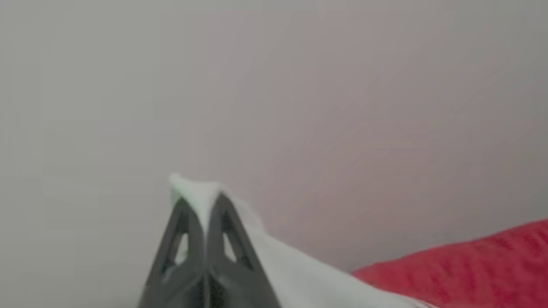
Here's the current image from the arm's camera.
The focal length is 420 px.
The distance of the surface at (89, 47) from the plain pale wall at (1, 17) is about 0.069 metres.
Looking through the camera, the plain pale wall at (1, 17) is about 0.287 metres away.
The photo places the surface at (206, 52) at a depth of 0.333 metres.
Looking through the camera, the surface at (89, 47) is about 0.312 metres away.
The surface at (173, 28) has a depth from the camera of 0.317 metres.
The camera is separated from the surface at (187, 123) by 0.363 metres.
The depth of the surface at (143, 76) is 0.333 metres.
